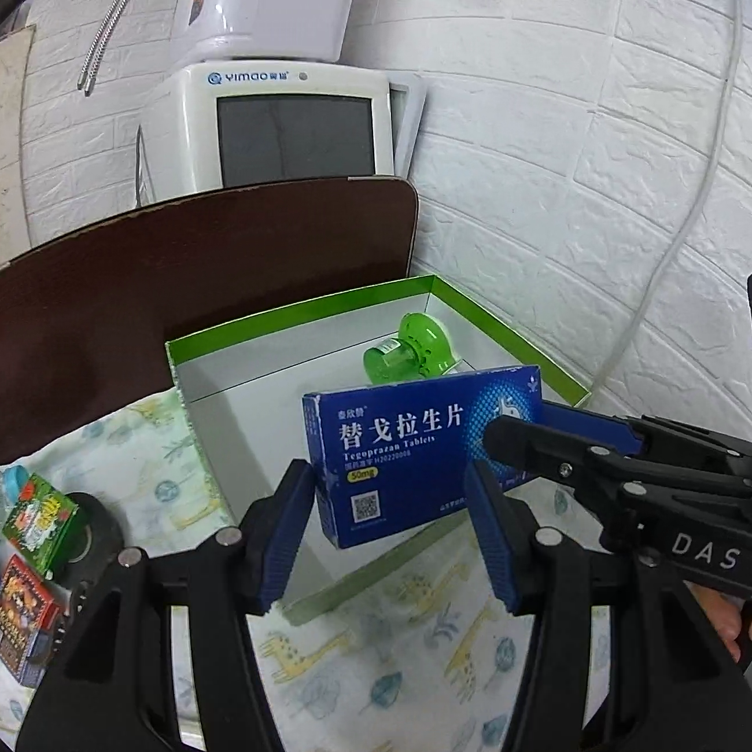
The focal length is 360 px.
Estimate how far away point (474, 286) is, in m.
0.348
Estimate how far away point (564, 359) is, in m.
0.302
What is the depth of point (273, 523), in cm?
8.1
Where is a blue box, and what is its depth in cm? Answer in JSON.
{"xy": [393, 450], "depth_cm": 11.9}
